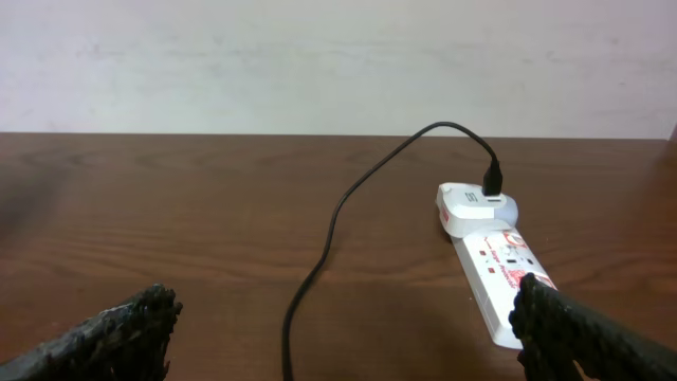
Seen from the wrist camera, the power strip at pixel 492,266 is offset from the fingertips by 13.0 centimetres right.
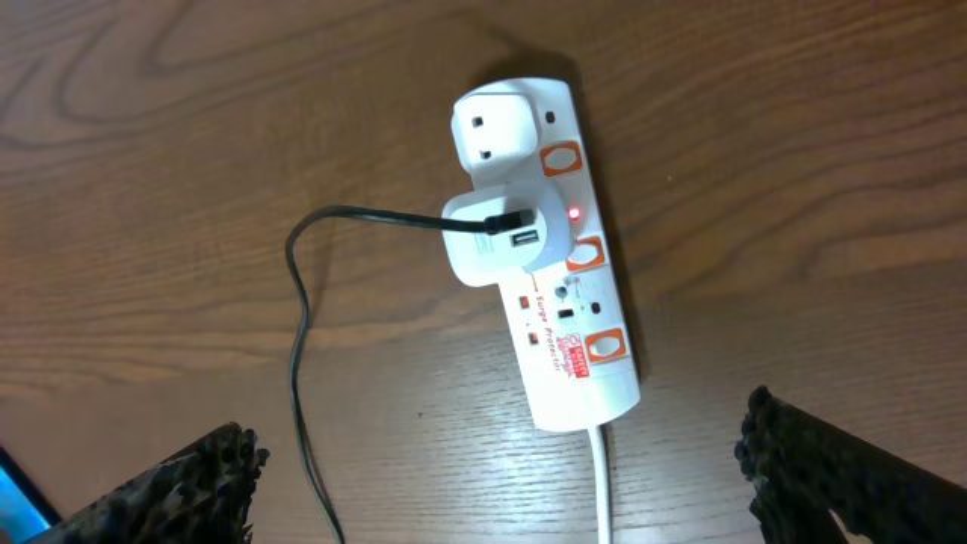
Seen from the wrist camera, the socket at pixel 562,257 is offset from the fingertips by 4.3 centimetres right.
